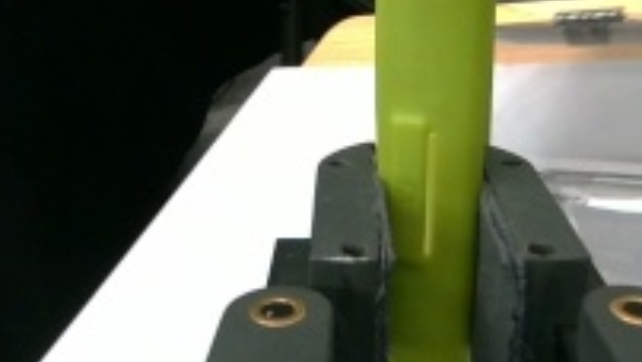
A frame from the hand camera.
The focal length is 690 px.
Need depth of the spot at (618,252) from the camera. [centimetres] ~32.3 centimetres
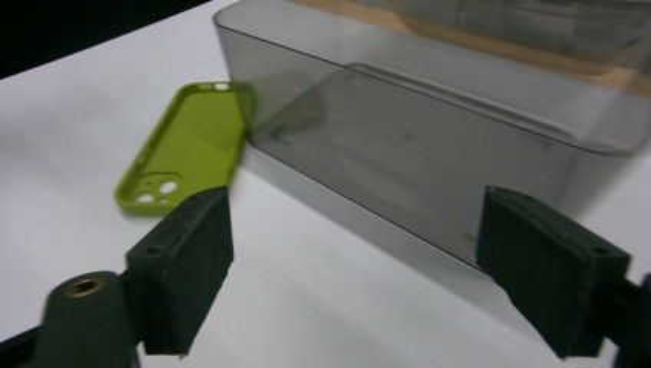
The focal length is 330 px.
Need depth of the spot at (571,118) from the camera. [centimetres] ~28.2 centimetres
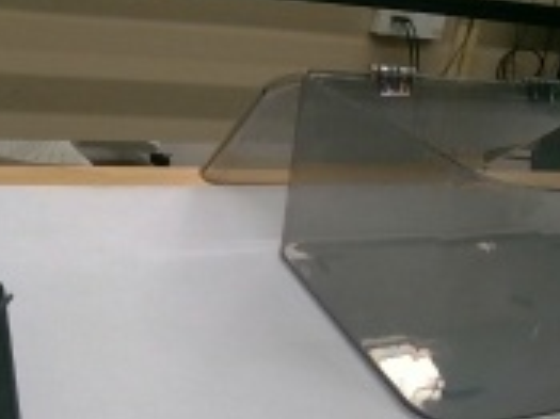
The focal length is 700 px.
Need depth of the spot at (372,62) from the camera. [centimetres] ~163.8 centimetres
